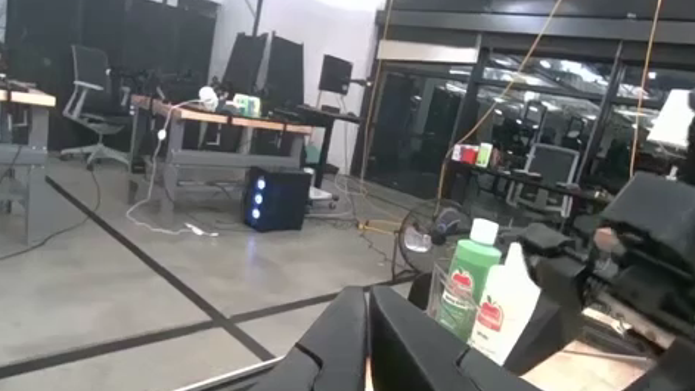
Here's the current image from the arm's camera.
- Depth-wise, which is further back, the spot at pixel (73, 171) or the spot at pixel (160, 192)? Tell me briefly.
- The spot at pixel (73, 171), by depth.
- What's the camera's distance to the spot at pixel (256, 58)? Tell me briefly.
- It's roughly 13.7 feet from the lens.
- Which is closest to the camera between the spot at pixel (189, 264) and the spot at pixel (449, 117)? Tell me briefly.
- That would be the spot at pixel (189, 264).
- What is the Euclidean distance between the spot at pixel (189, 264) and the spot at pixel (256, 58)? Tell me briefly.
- About 7.0 feet.
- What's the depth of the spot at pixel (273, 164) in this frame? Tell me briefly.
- Its depth is about 12.7 feet.
